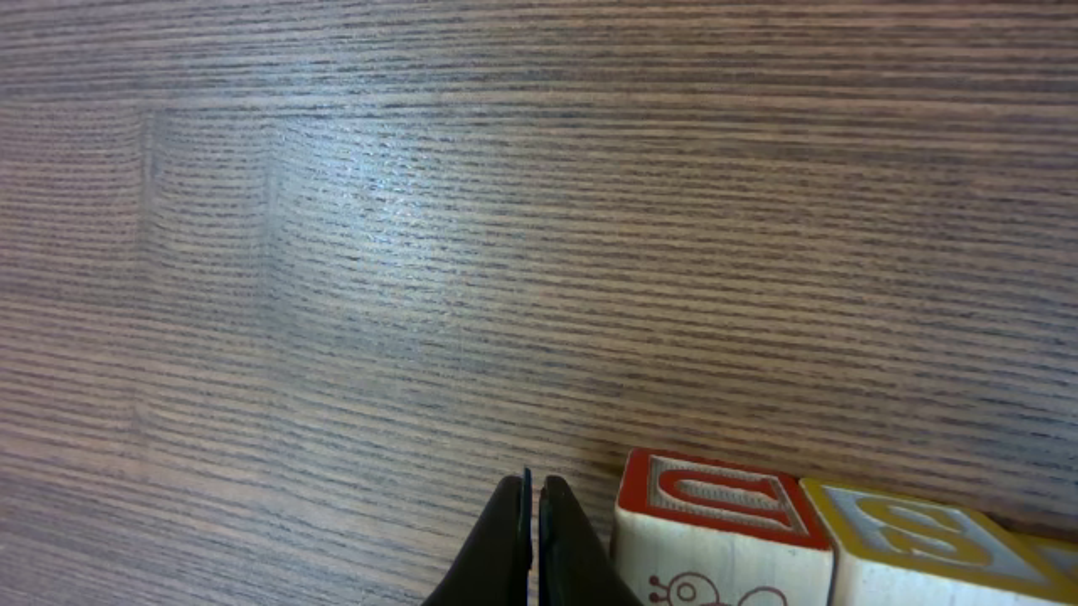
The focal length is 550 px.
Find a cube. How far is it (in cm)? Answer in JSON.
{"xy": [720, 541], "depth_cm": 7.6}
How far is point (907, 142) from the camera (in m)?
0.09
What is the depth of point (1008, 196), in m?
0.09
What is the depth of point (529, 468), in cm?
11.4
